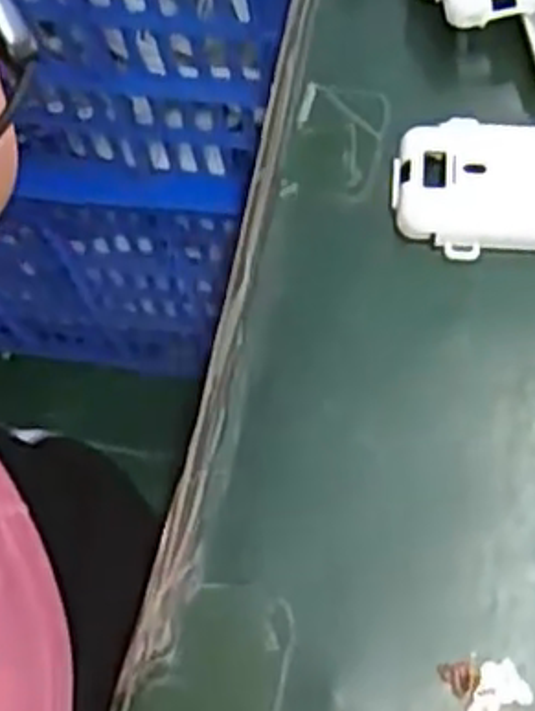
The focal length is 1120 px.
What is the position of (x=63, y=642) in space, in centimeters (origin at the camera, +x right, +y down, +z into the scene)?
(-7.7, 10.8, 45.4)

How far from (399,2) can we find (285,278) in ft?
0.392

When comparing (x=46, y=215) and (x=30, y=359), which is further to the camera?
(x=30, y=359)

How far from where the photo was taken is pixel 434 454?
0.352 m

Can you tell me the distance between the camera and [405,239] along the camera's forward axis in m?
0.373

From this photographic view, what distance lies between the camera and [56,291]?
1.026 m

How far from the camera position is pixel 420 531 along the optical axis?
1.128 ft

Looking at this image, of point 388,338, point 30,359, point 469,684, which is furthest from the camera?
point 30,359

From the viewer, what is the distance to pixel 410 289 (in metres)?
0.370

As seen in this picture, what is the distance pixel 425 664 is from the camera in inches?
13.00

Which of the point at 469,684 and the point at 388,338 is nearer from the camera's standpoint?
the point at 469,684

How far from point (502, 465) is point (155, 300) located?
67.7 centimetres

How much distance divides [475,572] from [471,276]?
0.095 metres

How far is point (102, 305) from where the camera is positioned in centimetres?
105.2

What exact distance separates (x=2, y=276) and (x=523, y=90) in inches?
27.43

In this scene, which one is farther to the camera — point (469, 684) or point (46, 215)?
point (46, 215)

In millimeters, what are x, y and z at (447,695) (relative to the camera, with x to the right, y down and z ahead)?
(51, 94, 326)

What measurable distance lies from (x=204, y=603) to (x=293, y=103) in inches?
6.85

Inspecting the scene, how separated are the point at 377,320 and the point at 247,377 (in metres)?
0.046

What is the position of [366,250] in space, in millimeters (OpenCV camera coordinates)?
(33, -35, 374)

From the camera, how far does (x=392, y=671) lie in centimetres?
33.0

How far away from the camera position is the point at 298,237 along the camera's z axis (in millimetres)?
380

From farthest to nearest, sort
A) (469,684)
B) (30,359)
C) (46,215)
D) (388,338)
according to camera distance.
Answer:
1. (30,359)
2. (46,215)
3. (388,338)
4. (469,684)
